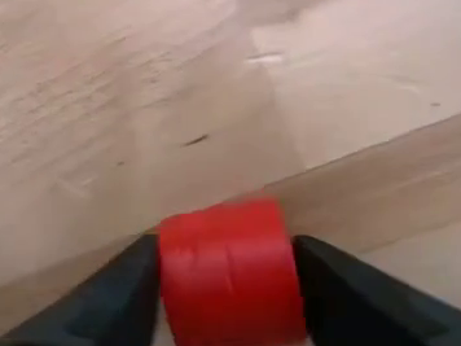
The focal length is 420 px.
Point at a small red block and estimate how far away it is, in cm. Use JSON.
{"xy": [232, 277], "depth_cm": 9.2}
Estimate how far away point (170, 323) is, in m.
0.094
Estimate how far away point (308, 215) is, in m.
0.111
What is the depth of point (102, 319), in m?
0.063
